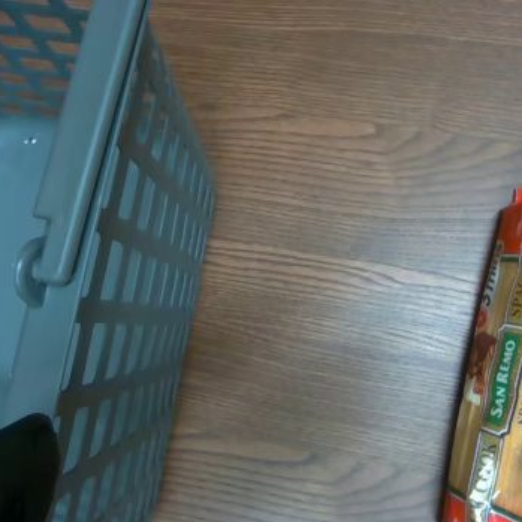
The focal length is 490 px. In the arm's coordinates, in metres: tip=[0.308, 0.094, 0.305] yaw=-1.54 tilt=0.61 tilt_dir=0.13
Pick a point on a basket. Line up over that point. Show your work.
Basket: at (21, 195)
Going straight down, the gripper lands at: (328, 367)
Gap right in the image ~ -0.272 m
Gap up in the image ~ 0.146 m
Image right, in the arm's axes = (cos(yaw), sin(yaw)) = (cos(-1.54), sin(-1.54)) = (0.031, -1.000)
Image up, in the arm's axes = (-sin(yaw), cos(yaw)) = (1.000, 0.031)
Move = gap right * image right + gap up * image up = -0.272 * (0.031, -1.000) + 0.146 * (1.000, 0.031) = (0.138, 0.277) m
New position = tip + move = (0.308, 0.094) + (0.138, 0.277) = (0.446, 0.371) m
Length of the move = sqrt(0.138**2 + 0.277**2) = 0.309 m
Lined up before the move (within 0.02 m)? 0.309 >= 0.02, so no
